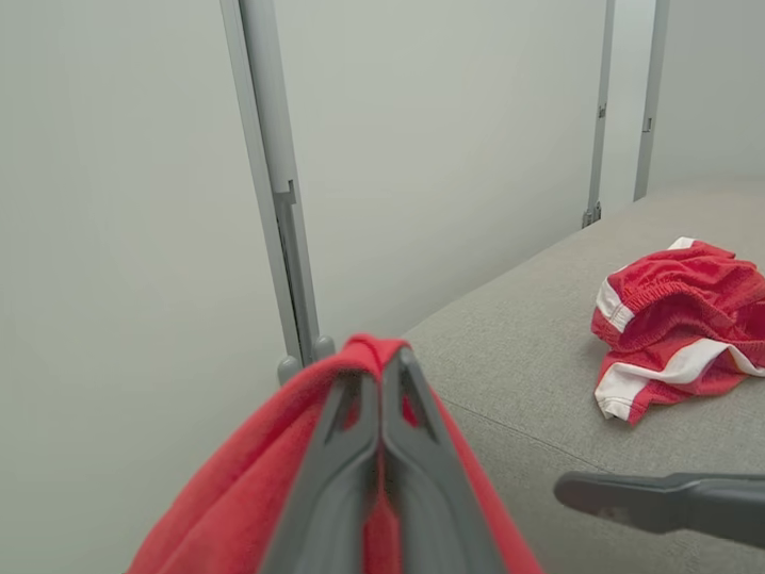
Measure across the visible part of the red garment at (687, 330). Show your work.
True size ≈ 13.3 cm
Edges: (663, 252), (708, 394)
Size in the image = √((708 - 663)² + (394 - 252)²) = 149 px
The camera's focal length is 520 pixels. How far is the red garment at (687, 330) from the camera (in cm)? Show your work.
Depth = focal length × true size / size in the image = 520 × 13.3 / 149 = 46.4 cm
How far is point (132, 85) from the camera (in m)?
0.552
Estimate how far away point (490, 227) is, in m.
1.158
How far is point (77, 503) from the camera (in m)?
0.606
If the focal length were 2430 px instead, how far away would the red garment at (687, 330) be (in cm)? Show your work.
Depth = focal length × true size / size in the image = 2430 × 13.3 / 149 = 216.9 cm
